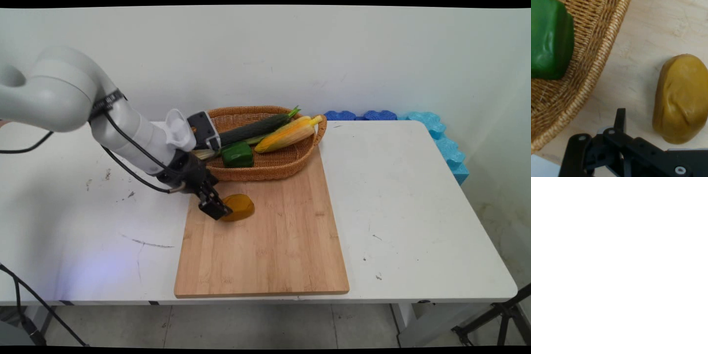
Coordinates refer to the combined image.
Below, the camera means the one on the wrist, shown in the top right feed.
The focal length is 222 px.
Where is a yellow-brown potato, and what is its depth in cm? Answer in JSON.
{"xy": [682, 97], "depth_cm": 22.1}
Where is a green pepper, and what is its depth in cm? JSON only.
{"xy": [544, 38], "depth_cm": 21.4}
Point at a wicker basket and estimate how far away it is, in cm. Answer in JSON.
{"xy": [597, 55], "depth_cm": 20.3}
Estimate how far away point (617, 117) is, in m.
0.163
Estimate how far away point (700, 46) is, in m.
0.281
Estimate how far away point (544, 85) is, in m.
0.274
